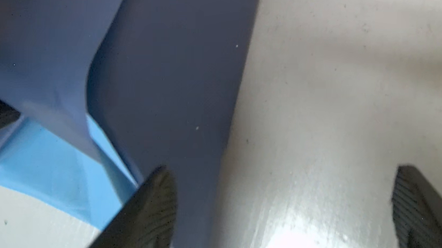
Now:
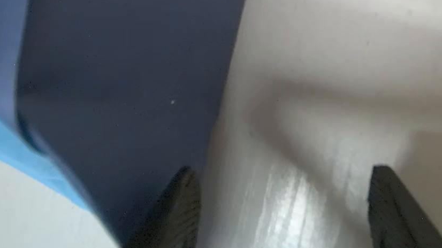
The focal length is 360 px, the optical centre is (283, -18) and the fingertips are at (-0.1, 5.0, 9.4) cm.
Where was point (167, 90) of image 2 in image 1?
[191, 116]
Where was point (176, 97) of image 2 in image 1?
[200, 123]
